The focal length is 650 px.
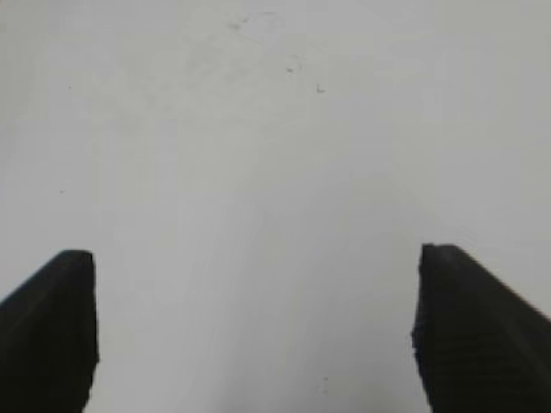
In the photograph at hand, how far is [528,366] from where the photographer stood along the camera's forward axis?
82mm

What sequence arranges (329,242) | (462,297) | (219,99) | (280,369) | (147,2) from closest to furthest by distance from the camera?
1. (462,297)
2. (280,369)
3. (329,242)
4. (219,99)
5. (147,2)

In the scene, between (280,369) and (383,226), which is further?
(383,226)

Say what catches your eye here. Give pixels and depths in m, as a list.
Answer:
- tabletop (264,50): 0.483 m

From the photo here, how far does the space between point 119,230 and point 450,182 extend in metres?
0.210

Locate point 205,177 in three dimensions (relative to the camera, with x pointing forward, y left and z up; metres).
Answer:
(0.417, 0.045, 0.019)

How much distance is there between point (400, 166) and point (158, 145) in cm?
15.9

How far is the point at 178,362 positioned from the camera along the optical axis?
1.155ft

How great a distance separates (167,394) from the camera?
1.125ft

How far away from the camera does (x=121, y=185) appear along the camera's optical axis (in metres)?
0.411

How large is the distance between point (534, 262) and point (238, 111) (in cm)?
21.0

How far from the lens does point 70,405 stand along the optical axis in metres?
0.108

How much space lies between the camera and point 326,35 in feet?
1.621

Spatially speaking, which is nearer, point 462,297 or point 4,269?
point 462,297

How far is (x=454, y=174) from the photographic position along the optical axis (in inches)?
16.83

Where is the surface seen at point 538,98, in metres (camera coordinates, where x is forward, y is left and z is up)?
(0.468, -0.187, 0.077)

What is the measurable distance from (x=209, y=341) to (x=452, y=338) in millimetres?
266

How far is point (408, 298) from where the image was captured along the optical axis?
14.89 inches
